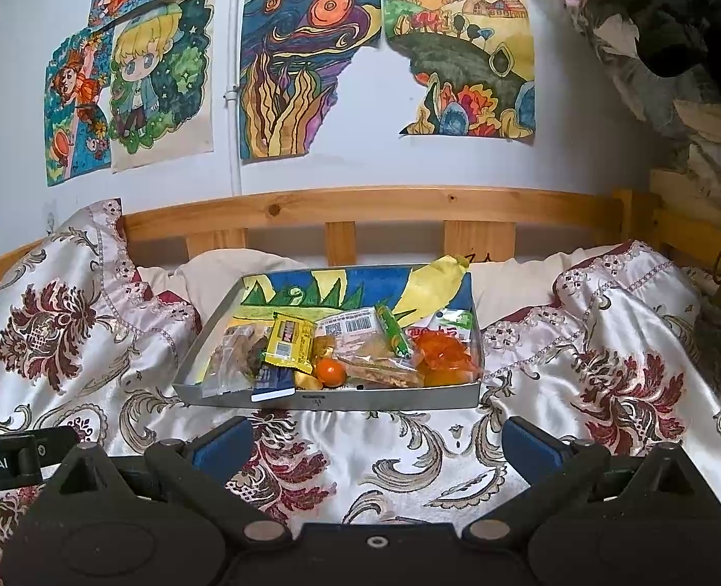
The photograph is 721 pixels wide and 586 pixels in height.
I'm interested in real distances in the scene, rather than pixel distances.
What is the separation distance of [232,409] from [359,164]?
454mm

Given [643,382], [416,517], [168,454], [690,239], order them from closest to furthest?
[168,454]
[416,517]
[643,382]
[690,239]

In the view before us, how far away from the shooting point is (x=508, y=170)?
0.62 meters

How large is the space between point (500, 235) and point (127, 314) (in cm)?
59.4

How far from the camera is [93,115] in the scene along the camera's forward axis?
64.0 cm

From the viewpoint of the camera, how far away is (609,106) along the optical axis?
0.55m

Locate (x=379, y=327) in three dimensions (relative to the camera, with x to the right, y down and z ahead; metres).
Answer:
(0.025, 0.044, 0.490)

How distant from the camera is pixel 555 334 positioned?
0.42 metres

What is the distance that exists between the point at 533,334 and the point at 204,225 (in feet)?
1.82

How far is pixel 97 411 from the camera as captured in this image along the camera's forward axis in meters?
0.33

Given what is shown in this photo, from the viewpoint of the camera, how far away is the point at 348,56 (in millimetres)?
585

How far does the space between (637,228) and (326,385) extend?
1.869 ft

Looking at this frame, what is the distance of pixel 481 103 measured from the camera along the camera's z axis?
59.2cm

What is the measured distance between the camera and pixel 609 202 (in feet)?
1.81

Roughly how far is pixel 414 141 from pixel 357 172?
11.4 centimetres

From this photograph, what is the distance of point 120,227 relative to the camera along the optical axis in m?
0.62

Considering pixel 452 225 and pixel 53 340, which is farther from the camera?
pixel 452 225

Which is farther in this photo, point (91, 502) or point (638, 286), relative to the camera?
point (638, 286)

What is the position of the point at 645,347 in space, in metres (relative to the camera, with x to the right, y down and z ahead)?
(0.292, 0.049, 0.313)

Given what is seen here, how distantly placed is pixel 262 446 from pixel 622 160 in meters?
0.76

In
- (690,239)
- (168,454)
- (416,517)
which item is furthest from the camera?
(690,239)

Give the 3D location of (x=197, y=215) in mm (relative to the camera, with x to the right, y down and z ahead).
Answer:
(-289, -141, 635)

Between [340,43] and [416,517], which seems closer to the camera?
[416,517]
